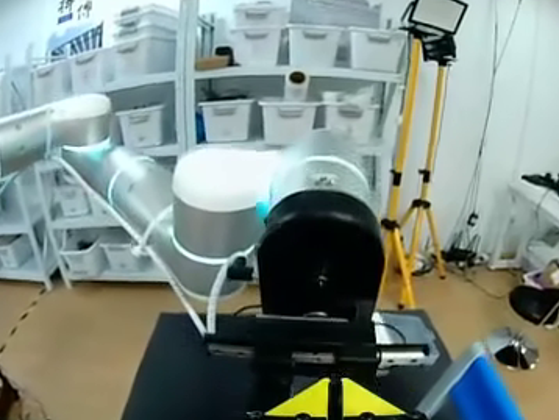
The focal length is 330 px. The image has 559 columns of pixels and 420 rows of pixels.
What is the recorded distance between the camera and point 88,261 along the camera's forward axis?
6.596 ft

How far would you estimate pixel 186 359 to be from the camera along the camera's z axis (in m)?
0.643

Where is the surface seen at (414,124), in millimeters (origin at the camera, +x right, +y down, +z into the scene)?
(912, -630, 2122)

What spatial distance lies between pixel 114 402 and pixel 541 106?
3.551 m

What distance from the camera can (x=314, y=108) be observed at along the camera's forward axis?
1602mm

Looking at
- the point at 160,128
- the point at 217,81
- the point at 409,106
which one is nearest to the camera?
the point at 409,106

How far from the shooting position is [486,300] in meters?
1.938

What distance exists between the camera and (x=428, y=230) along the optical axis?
238.8 cm

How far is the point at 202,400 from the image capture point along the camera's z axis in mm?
544

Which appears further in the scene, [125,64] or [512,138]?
[512,138]

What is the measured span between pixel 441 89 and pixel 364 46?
532mm

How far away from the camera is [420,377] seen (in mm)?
563

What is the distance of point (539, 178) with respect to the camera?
5.938 ft

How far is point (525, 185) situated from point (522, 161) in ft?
1.704

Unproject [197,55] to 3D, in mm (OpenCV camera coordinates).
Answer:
(-484, -873, 1676)

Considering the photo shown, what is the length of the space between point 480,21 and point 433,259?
6.440ft

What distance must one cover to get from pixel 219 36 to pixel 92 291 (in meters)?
1.980

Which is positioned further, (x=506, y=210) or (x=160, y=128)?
(x=506, y=210)

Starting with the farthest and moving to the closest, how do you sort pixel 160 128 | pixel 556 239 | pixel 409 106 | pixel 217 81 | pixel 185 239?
pixel 556 239 > pixel 217 81 > pixel 160 128 > pixel 409 106 > pixel 185 239

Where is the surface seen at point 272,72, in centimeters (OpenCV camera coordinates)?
(-5.9, -71.3, 161.1)

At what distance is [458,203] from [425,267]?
0.594 metres

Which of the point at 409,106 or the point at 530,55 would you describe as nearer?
the point at 409,106

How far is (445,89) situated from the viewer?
205.4 centimetres
